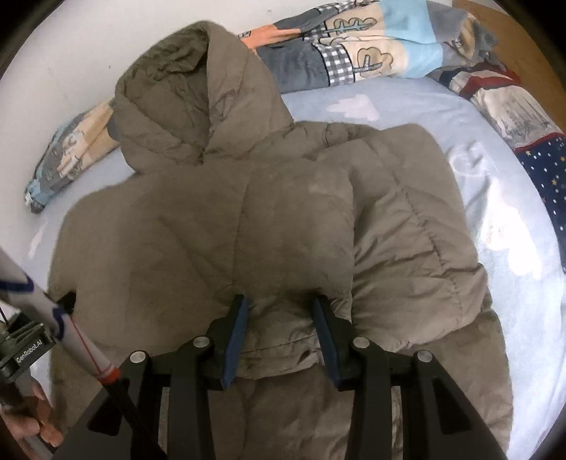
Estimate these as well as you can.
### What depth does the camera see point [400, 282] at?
around 0.113 metres

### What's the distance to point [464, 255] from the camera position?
around 0.113 metres

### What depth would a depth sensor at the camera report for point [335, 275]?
around 0.115 metres

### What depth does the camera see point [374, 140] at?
around 0.165 metres

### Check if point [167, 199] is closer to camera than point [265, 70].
yes

